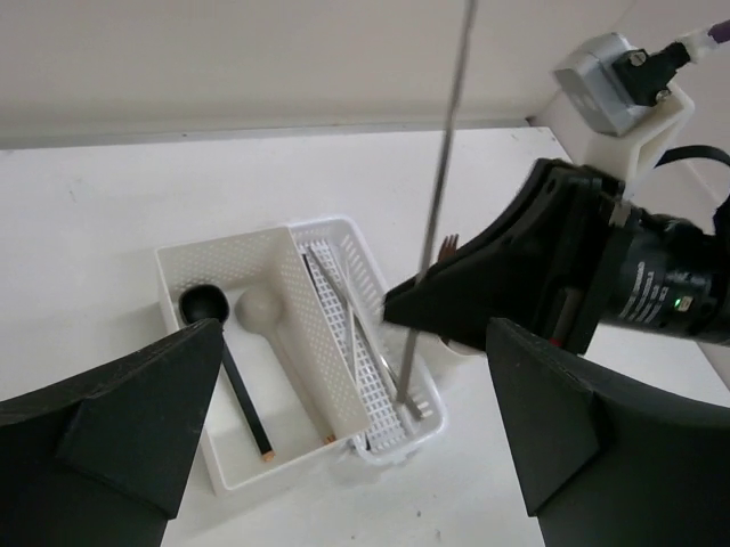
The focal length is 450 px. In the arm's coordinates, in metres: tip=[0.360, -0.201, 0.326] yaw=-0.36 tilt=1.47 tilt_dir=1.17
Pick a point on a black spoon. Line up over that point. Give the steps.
Black spoon: at (203, 301)
Going straight down, the gripper lands at: (241, 476)
Offset right in the image ≈ -0.061 m
Offset up in the image ≈ 0.150 m
Image right, in the arm's axes = (cos(yaw), sin(yaw)) = (cos(-0.36), sin(-0.36)) = (0.936, -0.352)
Image up, in the arm's axes = (-sin(yaw), cos(yaw)) = (0.352, 0.936)
Move = offset right × image right + offset up × image up = -0.061 × (0.936, -0.352) + 0.150 × (0.352, 0.936) = (-0.004, 0.162) m
Target = tip + move = (0.360, -0.201) + (-0.004, 0.162) = (0.356, -0.039) m
Length of the move = √((-0.004)² + 0.162²) = 0.162 m
Lined up to begin with (within 0.02 m)? 0.162 ≥ 0.02, so no
